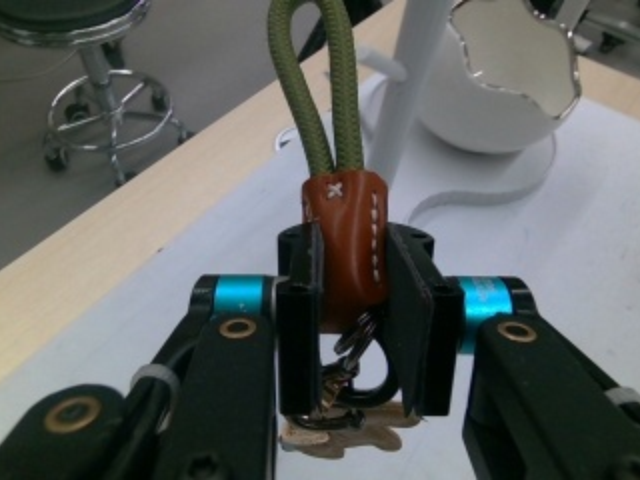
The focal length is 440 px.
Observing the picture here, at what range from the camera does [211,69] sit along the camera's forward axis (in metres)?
1.46

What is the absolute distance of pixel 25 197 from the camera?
1.09 meters

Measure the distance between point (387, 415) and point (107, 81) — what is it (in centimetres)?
118.7

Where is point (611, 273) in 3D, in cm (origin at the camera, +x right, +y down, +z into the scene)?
(21.4, 2.4, 32.1)

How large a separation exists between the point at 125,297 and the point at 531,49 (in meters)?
0.37

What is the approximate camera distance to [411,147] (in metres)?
0.36

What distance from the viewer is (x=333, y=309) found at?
0.329 ft

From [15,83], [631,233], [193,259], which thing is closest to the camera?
[193,259]

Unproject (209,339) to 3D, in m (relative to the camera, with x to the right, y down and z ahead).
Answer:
(-0.017, 0.015, 0.066)

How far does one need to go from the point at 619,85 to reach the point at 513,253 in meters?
0.32

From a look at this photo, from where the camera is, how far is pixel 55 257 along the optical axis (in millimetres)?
309

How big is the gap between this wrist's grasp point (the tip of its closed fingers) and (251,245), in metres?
0.20

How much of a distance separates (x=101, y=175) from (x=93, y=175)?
0.83 inches

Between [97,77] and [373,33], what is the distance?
0.81m

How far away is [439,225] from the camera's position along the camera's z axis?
332 mm

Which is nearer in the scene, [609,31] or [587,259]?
[587,259]

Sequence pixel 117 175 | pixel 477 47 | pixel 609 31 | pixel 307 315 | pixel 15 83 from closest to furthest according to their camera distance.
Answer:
pixel 307 315 → pixel 477 47 → pixel 117 175 → pixel 15 83 → pixel 609 31

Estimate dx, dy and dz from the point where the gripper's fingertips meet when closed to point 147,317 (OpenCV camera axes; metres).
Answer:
(-0.116, 0.041, 0.156)

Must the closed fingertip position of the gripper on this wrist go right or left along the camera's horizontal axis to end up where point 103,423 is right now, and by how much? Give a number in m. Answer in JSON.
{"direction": "left", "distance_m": 0.034}

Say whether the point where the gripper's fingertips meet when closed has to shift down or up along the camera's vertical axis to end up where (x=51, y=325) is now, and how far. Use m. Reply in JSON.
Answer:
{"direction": "down", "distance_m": 0.048}

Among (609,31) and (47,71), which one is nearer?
(47,71)

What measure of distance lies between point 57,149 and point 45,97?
318 mm

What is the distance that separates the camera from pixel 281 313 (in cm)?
7.7

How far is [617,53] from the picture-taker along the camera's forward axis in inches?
68.25

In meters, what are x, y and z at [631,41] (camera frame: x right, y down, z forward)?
(1.208, -0.774, 1.702)

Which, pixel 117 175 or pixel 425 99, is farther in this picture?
pixel 117 175

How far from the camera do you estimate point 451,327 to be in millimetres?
76
